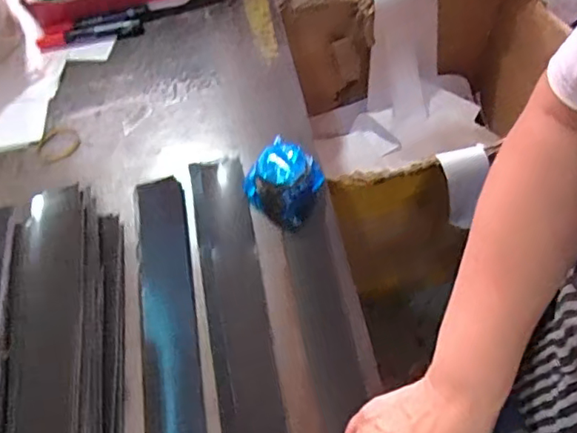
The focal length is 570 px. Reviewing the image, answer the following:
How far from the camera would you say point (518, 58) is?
1195 millimetres

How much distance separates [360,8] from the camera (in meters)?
1.112

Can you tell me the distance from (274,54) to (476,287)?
1.377 ft

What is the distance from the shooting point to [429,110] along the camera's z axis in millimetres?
1294

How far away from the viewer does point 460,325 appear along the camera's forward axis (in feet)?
1.328

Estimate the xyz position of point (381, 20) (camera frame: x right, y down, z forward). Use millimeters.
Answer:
(187, -396, 1135)

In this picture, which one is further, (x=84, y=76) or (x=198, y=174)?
(x=84, y=76)

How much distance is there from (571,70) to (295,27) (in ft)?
2.701

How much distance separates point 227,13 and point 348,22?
45.1 centimetres

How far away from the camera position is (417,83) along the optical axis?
127.7cm

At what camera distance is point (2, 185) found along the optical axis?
2.107ft

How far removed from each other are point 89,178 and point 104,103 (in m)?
0.108

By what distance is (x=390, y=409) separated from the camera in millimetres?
421

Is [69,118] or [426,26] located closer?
[69,118]

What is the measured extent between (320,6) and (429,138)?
40.2 cm

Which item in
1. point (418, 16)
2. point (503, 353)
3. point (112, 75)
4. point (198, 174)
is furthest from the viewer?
point (418, 16)

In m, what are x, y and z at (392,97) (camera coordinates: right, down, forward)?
(0.237, -0.272, 1.292)

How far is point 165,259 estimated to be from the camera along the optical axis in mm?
590

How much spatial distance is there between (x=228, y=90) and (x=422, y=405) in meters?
0.427

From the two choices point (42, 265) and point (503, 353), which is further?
point (42, 265)

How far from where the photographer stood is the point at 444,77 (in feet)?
4.327

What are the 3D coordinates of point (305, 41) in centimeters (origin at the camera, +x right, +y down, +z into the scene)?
(3.4, -35.5, 113.9)

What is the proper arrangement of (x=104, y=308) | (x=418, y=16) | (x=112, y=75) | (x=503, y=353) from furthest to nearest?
1. (x=418, y=16)
2. (x=112, y=75)
3. (x=104, y=308)
4. (x=503, y=353)
